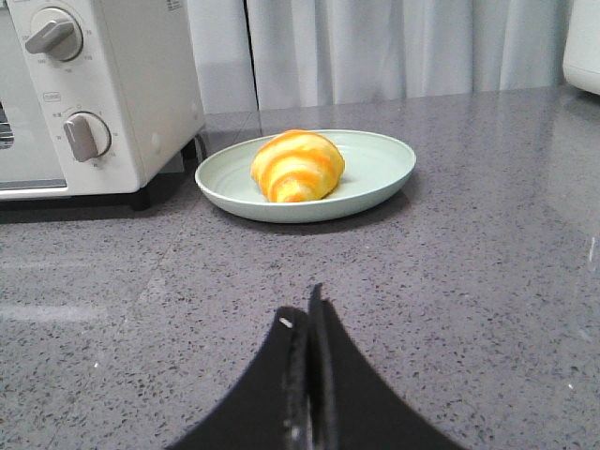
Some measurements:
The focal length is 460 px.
Input: I'd like the distance from the camera to point column 424, row 91. I need it in millimeters. Number only.
Output: 733
Input: Camera distance of point column 353, row 70, in millimeters? Number only.
Output: 723
Input: If you stretched a string from point column 317, row 373 straight to point column 505, row 194, how long would it be, in millimeters? Number only.
Output: 345
Input: What's the distance from my viewpoint to point column 317, row 373, in millimeters? Number only.
Output: 86
Input: For point column 94, row 42 and point column 560, row 55, whose distance to the camera is larger?
Output: point column 560, row 55
Input: Point column 505, row 194 is how far from the camera, in millimeters? Number only.
Output: 384
Input: Need depth of point column 385, row 241 from the camera. I need it in millimeters. Number only.
Output: 331
